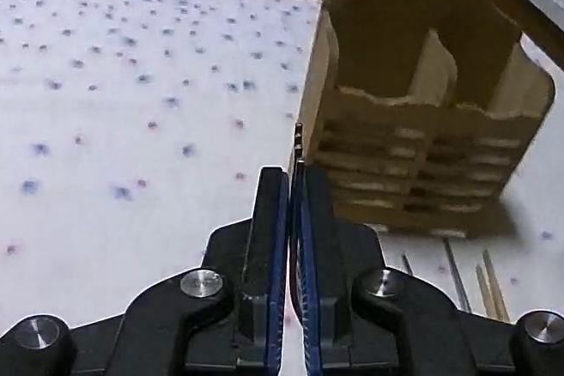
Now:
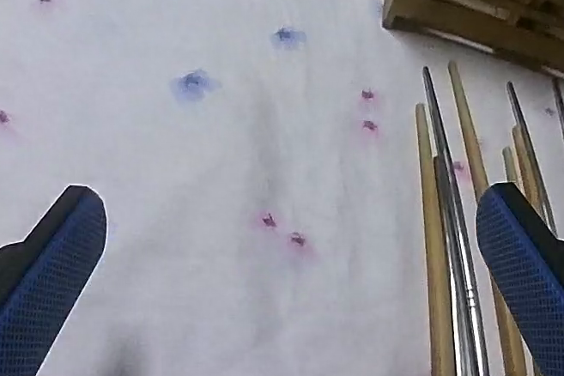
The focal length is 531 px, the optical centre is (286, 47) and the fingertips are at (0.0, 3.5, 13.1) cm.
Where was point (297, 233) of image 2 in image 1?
out of view
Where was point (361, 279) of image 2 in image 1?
out of view
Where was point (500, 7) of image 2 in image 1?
[386, 199]
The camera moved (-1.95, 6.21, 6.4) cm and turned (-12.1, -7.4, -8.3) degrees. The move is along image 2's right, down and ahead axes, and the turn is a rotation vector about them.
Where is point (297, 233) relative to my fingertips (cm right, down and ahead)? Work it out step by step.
In image 1: out of view, so can't triangulate
Estimated depth ≈ 19.3 cm
Right of the camera ≈ 0.4 cm
Down from the camera ≈ 7.1 cm
From the fingertips = (right, down, depth) - fingertips = (0.4, 7.1, 19.3) - (0.0, 3.5, 13.1) = (0.4, 3.6, 6.2) cm
Is that point where the fingertips would close? no
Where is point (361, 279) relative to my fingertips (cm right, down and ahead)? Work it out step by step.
In image 1: out of view, so can't triangulate
Estimated depth ≈ 18.5 cm
Right of the camera ≈ 2.9 cm
Down from the camera ≈ 8.8 cm
From the fingertips = (right, down, depth) - fingertips = (2.9, 8.8, 18.5) - (0.0, 3.5, 13.1) = (2.9, 5.3, 5.4) cm
Is that point where the fingertips would close? no
